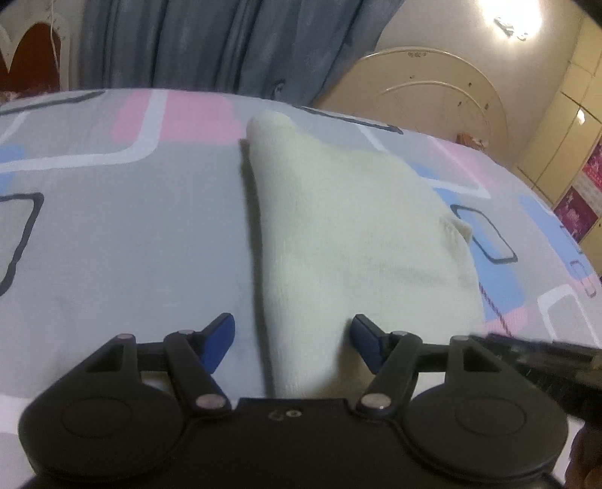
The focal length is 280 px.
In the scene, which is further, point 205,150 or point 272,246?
point 205,150

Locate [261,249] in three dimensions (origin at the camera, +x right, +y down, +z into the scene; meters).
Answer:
(-0.025, -0.004, 0.198)

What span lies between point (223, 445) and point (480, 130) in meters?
2.207

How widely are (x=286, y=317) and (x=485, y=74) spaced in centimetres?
201.3

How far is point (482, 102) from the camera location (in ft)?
4.454

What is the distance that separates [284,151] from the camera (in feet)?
0.736

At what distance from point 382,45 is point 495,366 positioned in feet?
4.892

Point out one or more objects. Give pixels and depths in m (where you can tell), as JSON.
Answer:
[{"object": "cream knitted garment", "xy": [349, 233], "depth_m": 0.196}, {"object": "wall lamp", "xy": [511, 26]}, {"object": "cream headboard", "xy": [432, 94], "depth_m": 1.282}, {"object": "patterned bedsheet", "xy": [124, 233], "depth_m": 0.169}]

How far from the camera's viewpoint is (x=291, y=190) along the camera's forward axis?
0.650ft

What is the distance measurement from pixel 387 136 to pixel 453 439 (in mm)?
524

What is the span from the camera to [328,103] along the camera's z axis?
1228 mm

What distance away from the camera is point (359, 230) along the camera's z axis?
0.201m

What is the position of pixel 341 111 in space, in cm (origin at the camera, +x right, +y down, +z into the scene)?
(23.3, -72.9, 127.8)

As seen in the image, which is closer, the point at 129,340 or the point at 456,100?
the point at 129,340

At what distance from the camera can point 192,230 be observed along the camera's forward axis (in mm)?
190

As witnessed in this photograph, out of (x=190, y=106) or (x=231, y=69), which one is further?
(x=231, y=69)

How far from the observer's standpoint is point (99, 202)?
177 mm

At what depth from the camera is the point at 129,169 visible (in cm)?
21.1
